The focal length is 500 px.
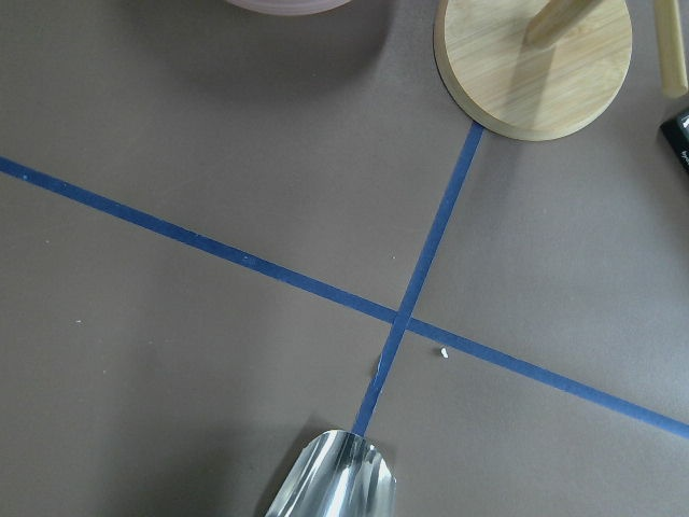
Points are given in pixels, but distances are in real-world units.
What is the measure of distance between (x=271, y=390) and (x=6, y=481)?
19.3 centimetres

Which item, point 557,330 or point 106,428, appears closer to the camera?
point 106,428

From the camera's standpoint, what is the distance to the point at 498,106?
364 mm

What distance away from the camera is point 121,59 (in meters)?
0.356

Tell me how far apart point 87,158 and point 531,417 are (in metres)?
0.375

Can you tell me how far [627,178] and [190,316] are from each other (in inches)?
13.55

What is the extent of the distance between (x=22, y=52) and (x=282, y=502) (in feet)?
1.193

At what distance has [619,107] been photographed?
0.383 metres

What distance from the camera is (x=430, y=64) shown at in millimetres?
373

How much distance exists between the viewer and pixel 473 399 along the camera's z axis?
0.370 m

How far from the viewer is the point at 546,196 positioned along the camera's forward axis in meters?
0.377

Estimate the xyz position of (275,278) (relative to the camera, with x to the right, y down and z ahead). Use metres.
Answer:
(-0.051, 0.016, 0.361)

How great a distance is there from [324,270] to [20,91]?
0.820 ft

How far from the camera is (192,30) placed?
1.182 feet

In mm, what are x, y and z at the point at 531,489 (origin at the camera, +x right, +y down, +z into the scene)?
(139, 174, 372)

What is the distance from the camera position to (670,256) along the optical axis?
0.383m

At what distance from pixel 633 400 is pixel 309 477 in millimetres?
251

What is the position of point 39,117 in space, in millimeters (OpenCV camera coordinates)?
(-217, -98, 351)

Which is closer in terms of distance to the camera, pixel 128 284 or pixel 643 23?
pixel 128 284

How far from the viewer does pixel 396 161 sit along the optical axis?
1.212 feet
